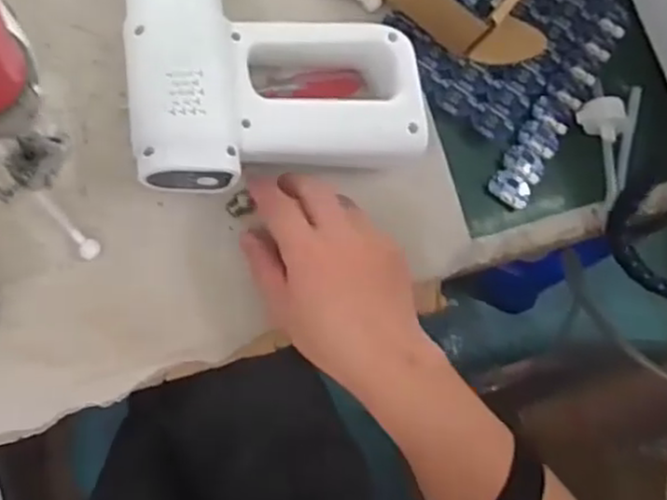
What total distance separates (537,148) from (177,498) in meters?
0.392

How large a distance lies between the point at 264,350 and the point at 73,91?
0.717 feet

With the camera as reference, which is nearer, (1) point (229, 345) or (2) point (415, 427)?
(2) point (415, 427)

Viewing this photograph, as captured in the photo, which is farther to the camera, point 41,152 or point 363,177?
point 363,177

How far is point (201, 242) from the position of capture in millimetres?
456

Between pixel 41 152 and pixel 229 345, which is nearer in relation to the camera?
pixel 41 152

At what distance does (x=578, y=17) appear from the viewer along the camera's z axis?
531 millimetres

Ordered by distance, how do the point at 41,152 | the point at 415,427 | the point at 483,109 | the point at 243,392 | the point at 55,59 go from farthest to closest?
the point at 243,392 → the point at 483,109 → the point at 55,59 → the point at 415,427 → the point at 41,152

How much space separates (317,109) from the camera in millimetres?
436

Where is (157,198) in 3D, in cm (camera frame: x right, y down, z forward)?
(-11.9, -3.5, 45.7)

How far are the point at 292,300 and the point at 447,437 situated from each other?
11.4 centimetres

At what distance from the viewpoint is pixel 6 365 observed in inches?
16.42

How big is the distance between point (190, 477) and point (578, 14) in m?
0.468

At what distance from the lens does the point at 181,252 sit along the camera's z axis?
0.453 meters

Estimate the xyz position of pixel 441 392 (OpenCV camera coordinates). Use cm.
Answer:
(5.9, 8.0, 40.5)

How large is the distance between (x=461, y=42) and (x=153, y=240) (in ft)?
0.823

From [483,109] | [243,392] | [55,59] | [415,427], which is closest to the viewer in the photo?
[415,427]

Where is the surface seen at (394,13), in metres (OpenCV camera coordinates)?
(0.042, -0.170, 0.507)

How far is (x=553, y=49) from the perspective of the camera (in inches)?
20.62

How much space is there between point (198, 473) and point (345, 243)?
0.276 m

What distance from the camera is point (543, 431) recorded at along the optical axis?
28.29 inches

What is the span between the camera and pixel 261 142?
428 millimetres

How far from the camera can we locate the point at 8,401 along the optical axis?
0.416 meters
